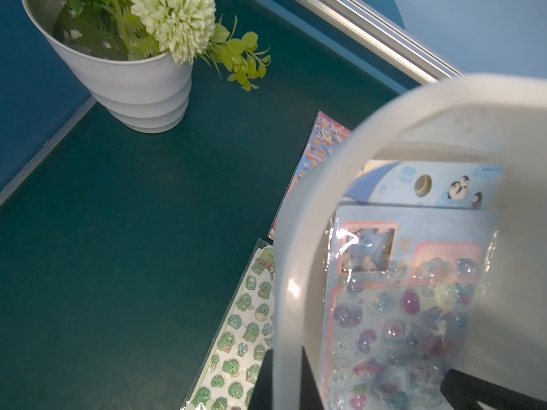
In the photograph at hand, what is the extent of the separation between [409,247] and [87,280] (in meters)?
0.298

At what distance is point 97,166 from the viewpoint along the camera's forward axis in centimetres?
27.9

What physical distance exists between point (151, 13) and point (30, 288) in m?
0.261

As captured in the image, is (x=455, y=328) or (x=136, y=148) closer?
(x=455, y=328)

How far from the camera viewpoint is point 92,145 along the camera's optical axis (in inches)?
11.23

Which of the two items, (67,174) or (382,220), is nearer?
(382,220)

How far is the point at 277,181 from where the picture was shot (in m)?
0.322

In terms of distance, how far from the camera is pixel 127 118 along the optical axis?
0.889 feet

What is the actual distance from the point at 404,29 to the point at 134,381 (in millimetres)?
564

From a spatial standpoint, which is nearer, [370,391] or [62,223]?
[370,391]

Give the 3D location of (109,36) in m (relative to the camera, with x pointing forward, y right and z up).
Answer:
(0.222, -0.147, 0.141)

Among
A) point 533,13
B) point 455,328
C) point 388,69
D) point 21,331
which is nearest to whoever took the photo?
point 455,328

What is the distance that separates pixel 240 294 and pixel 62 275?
18.2 centimetres

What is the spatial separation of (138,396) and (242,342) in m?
0.107

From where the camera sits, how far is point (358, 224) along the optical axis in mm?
107

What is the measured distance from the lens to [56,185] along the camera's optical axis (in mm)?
265

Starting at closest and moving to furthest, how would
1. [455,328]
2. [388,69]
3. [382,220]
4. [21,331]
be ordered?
[382,220] < [455,328] < [21,331] < [388,69]

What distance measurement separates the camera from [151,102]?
0.245 metres

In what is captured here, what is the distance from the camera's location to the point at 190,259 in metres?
0.269

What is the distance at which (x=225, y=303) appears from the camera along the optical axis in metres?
0.262

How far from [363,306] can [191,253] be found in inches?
8.32

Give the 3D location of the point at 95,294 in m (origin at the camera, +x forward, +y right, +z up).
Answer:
(0.241, -0.184, -0.087)

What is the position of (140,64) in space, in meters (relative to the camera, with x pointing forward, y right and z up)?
(0.203, -0.110, 0.109)
